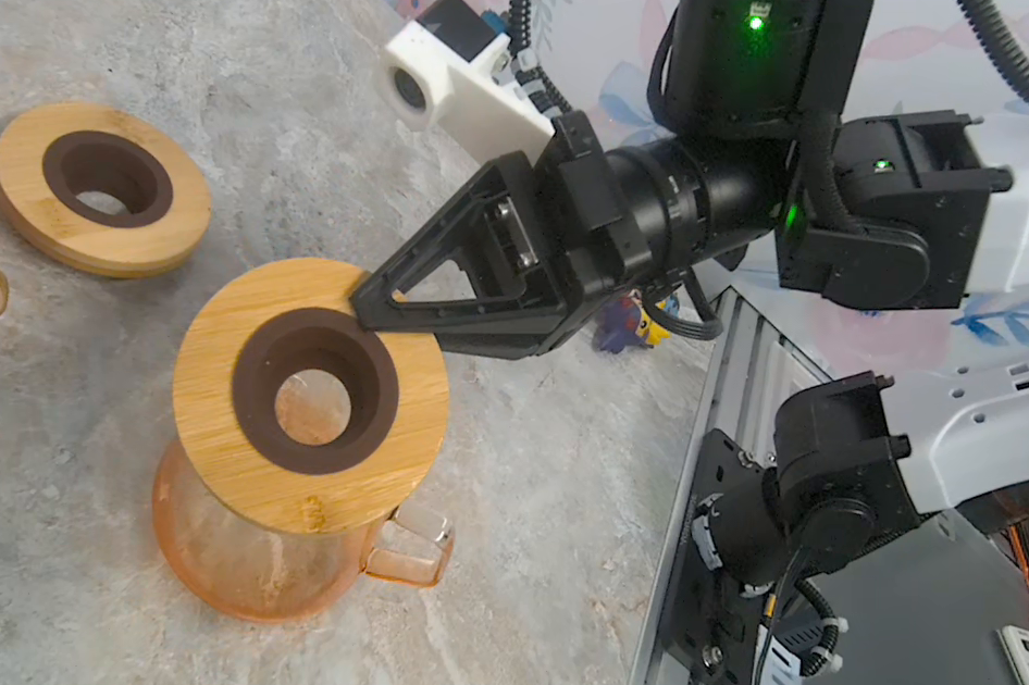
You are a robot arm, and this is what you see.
### Tell me the width of the wooden lid near [274, 327] in the real world.
Probably around 101 mm.

### what is distance of the wooden lid near [274, 327] to the camera
Around 277 mm.

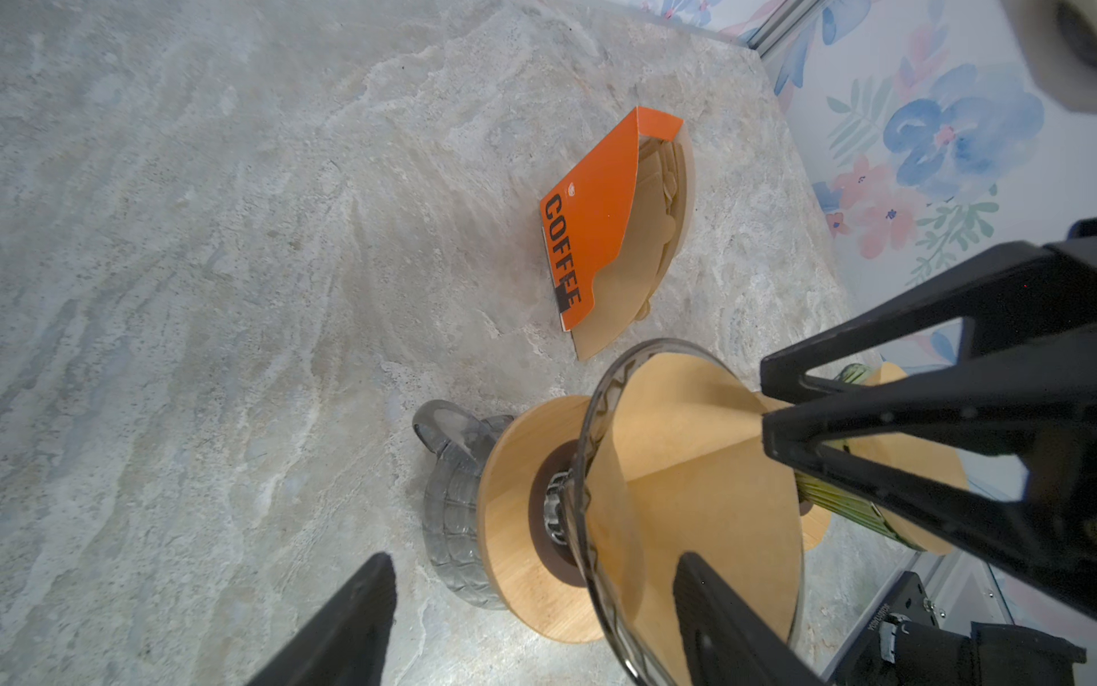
### Tell me the width of the orange pack in the real world.
Probably around 116 mm.

### what is distance of the orange pack to the camera
Around 261 mm.

